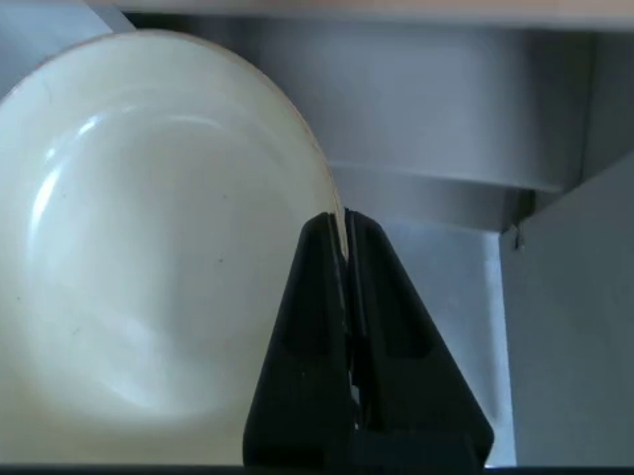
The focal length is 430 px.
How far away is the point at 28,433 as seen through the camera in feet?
0.461

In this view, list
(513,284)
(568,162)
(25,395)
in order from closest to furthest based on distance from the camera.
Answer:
(25,395)
(568,162)
(513,284)

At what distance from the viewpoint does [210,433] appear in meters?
0.146

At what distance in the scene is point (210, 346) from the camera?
15.3 cm

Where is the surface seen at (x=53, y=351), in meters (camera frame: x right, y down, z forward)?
(-0.097, 0.042, 0.156)

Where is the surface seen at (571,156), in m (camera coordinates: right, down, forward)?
(0.255, -0.082, 0.434)

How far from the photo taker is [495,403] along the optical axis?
81.1 cm

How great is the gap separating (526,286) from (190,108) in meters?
0.499

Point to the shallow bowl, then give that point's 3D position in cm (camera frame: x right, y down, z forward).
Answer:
(126, 251), at (-7.1, 0.5, 15.9)

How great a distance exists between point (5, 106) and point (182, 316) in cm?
9.3

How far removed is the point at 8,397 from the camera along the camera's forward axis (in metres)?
0.144

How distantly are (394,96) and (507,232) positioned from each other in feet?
0.836

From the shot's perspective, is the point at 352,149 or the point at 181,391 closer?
the point at 181,391

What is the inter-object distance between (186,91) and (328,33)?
449 mm

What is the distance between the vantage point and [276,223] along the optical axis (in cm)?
14.7

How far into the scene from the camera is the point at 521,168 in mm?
471

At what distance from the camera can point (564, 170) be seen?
44.3 cm

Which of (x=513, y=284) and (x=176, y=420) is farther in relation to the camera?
(x=513, y=284)
